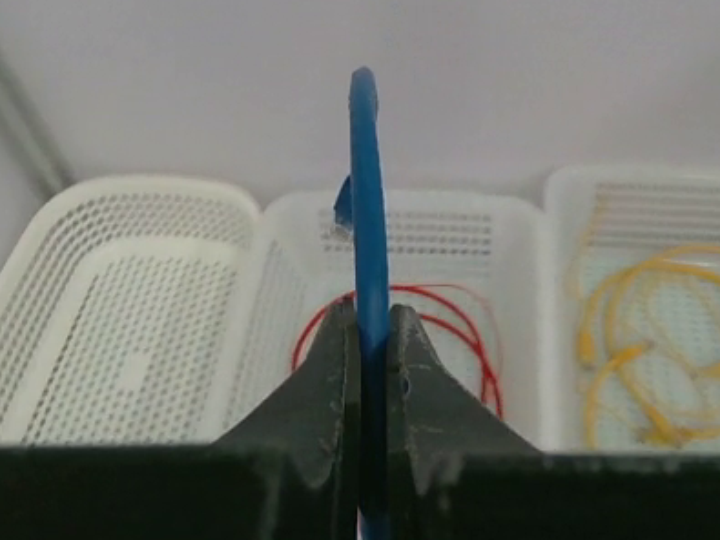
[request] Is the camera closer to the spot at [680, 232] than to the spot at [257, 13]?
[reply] Nope
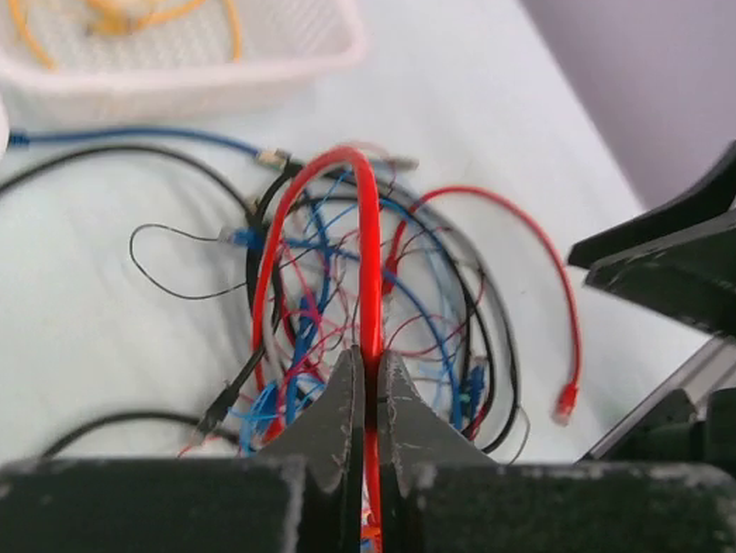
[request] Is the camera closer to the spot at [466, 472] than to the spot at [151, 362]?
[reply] Yep
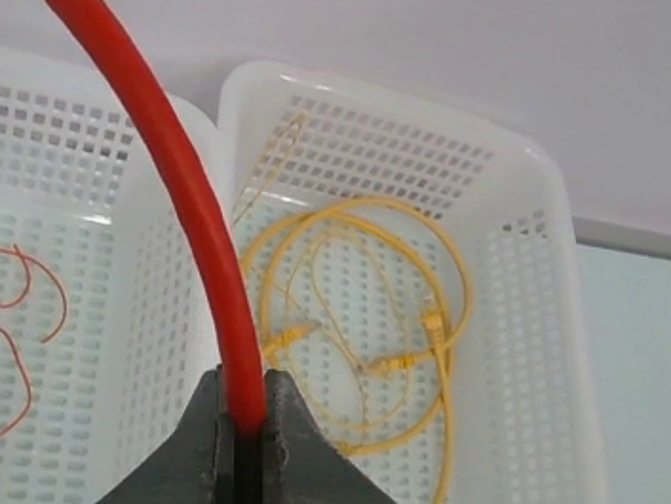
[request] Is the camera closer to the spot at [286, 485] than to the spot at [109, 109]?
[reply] Yep
